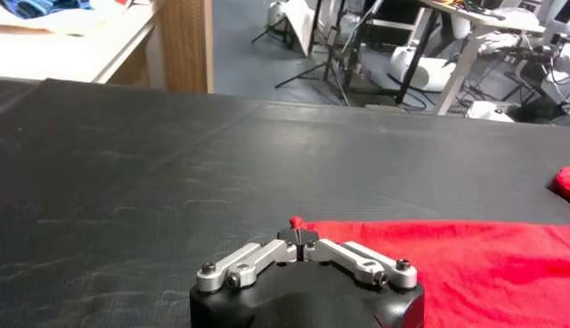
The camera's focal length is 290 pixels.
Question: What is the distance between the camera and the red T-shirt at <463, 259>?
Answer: 0.25 m

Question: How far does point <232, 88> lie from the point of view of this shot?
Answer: 2.16 m

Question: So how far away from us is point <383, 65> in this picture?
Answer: 3.03 m

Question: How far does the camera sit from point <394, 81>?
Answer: 2.75 m

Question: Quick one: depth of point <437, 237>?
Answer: 0.24 m

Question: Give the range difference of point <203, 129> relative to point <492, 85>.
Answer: -2.66 m

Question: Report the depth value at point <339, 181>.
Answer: 0.28 m

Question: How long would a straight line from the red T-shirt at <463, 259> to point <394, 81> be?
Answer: 2.80 m

